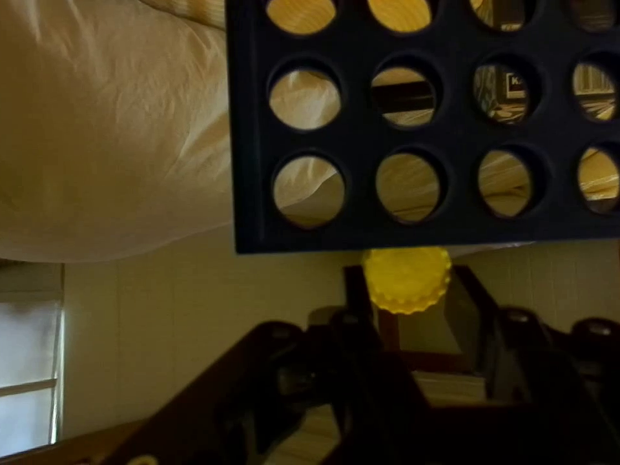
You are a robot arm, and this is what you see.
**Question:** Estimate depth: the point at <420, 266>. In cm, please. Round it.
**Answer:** Looks like 16 centimeters.

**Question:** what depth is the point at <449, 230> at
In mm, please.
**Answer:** It's roughly 157 millimeters from the lens.

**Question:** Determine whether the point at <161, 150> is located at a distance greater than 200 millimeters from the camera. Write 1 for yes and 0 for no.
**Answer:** 1

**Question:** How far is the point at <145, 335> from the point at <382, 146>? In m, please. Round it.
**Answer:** I'd say 1.32 meters.

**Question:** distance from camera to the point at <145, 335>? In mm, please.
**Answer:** Looks like 1346 millimeters.

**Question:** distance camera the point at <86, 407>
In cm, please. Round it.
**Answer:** Looks like 122 centimeters.

